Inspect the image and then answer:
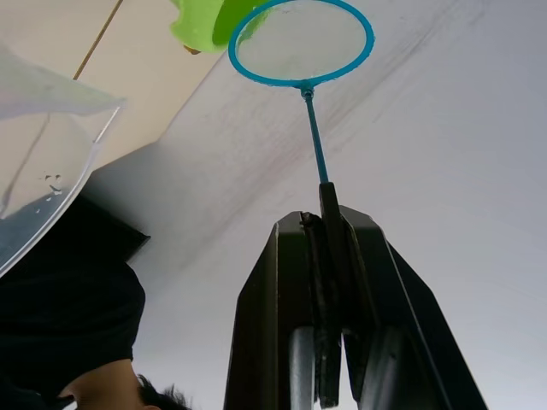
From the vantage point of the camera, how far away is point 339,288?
0.219 ft

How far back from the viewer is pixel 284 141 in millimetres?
691

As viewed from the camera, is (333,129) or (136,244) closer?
(333,129)

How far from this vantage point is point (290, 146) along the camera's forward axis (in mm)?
692

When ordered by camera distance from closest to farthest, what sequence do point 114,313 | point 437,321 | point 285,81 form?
point 437,321, point 285,81, point 114,313

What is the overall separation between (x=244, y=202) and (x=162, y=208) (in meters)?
0.236

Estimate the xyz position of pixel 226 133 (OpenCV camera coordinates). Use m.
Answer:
(-0.100, -0.148, 0.718)

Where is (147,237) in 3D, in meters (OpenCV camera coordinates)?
(-0.341, 0.095, 0.903)

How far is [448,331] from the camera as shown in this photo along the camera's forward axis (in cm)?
6.2

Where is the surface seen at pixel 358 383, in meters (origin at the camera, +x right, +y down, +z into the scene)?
(0.017, 0.035, 0.065)

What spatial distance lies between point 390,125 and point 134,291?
694 mm

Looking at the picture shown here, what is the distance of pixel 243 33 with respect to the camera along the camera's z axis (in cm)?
18.2

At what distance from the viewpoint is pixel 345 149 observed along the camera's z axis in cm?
65.2

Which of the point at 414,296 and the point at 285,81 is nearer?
the point at 414,296

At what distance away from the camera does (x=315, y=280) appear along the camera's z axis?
0.069 metres

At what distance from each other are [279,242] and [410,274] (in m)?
0.029

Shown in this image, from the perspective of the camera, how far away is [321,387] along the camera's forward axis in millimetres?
70

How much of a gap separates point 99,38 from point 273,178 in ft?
1.525

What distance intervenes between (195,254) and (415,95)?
2.044 feet

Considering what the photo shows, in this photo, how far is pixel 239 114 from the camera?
0.687 metres

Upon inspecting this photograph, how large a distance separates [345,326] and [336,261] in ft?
0.042

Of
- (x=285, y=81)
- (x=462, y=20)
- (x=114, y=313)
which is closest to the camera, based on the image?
(x=285, y=81)

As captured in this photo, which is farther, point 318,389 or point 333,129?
point 333,129
